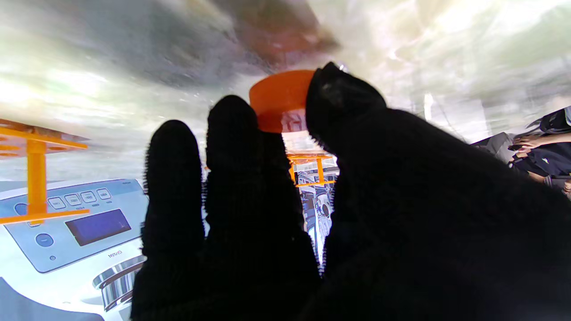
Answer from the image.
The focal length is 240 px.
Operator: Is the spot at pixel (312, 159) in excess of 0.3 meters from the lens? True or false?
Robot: True.
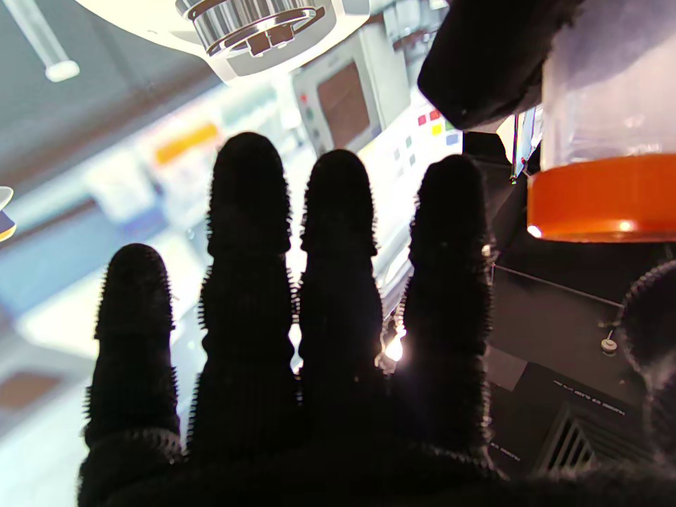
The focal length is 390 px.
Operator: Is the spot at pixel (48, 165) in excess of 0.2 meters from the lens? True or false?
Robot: True.
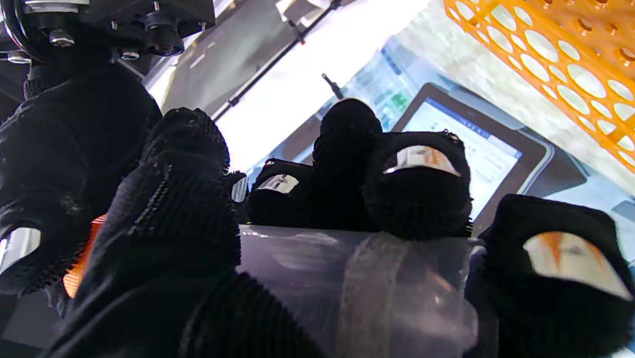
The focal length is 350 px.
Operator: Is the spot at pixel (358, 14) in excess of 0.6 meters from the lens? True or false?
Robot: True.
